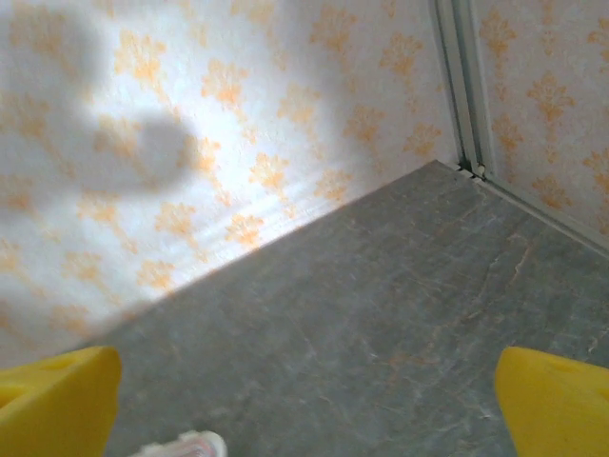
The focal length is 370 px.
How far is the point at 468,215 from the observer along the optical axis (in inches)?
16.97

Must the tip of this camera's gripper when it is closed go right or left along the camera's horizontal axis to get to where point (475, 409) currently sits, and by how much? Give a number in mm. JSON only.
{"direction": "right", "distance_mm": 122}

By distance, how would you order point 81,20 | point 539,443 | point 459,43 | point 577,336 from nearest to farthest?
1. point 539,443
2. point 577,336
3. point 81,20
4. point 459,43

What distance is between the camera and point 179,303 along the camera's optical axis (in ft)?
1.694

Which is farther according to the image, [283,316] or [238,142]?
[238,142]

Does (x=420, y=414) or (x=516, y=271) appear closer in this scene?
(x=420, y=414)

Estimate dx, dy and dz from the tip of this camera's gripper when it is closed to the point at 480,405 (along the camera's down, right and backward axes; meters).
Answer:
(0.097, 0.126, -0.178)

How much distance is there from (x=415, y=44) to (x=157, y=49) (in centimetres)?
31.0

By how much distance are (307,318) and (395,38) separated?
0.354 m

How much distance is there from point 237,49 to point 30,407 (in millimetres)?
430

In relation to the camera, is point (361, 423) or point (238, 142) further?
point (238, 142)

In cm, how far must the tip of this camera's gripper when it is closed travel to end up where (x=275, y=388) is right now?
28.4

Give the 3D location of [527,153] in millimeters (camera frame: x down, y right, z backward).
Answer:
(-89, 272, -457)

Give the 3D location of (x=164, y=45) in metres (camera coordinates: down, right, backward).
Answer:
(-0.198, -0.158, -0.405)

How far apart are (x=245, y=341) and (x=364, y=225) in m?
0.211

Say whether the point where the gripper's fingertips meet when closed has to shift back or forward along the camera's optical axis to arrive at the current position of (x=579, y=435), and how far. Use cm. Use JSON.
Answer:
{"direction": "back", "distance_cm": 2.7}

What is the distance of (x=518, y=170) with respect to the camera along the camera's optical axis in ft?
1.603

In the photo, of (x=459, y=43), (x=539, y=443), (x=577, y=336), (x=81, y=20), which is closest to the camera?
(x=539, y=443)

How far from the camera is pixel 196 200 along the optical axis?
0.496 m

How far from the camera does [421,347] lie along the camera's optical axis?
0.325 metres

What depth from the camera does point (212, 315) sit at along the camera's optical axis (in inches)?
18.44

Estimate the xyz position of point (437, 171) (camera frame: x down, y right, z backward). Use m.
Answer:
(-0.076, 0.182, -0.524)

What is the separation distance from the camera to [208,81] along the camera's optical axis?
17.05 inches

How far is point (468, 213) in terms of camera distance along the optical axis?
43.4 cm

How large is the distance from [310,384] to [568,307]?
228 mm

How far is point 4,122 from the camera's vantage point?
40.3cm

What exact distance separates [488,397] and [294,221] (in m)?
0.340
